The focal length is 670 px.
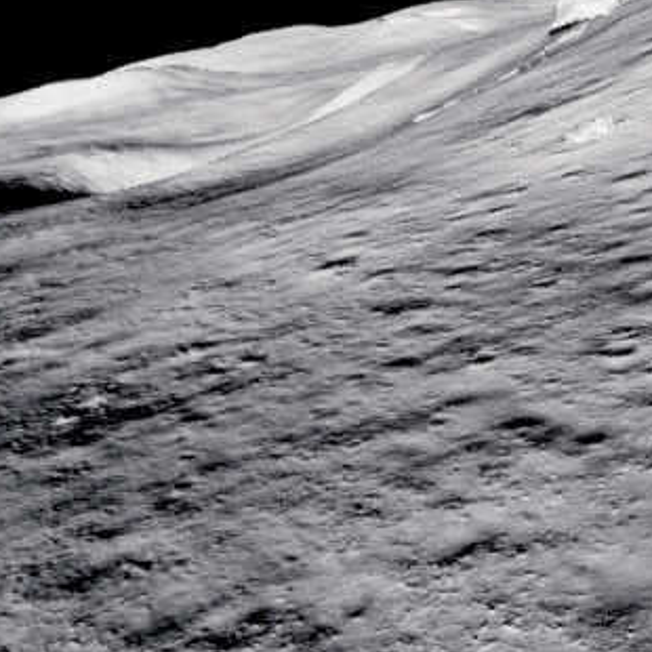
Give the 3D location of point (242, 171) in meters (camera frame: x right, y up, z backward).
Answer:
(-8.71, 17.39, -76.30)

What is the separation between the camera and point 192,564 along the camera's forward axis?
34.0 feet

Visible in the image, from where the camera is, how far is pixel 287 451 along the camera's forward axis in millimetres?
12501

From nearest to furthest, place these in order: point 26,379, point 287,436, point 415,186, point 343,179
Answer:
1. point 287,436
2. point 26,379
3. point 415,186
4. point 343,179

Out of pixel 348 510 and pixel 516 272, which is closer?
pixel 348 510

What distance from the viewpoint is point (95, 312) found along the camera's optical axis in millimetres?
27406

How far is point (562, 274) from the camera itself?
49.6ft

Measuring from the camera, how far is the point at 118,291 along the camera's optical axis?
29.8m

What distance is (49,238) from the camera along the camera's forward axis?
195 ft

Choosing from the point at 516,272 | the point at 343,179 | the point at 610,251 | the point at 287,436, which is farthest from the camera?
the point at 343,179

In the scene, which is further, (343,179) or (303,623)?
(343,179)

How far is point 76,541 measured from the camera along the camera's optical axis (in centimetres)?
1209

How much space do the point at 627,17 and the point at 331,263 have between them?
42.1 m

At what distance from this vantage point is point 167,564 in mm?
10601

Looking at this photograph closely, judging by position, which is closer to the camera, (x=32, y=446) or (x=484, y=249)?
(x=32, y=446)

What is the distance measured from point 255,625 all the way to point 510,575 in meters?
3.21

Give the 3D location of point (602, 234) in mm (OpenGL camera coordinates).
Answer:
(7158, 2370, -16360)

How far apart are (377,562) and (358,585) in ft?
1.33

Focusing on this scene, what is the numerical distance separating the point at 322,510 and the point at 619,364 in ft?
18.0

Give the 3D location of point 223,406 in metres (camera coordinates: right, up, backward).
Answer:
(-2.09, -1.71, -15.24)

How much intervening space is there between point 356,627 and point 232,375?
9.31 meters

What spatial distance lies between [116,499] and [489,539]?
7247 mm

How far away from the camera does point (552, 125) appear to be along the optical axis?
28.4 meters
